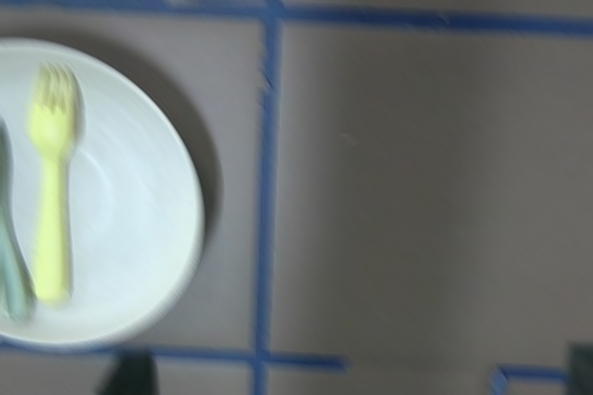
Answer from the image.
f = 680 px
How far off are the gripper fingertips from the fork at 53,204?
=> Approx. 330 millimeters
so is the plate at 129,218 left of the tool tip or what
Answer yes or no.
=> Yes
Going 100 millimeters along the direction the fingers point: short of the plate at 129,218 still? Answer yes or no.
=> Yes
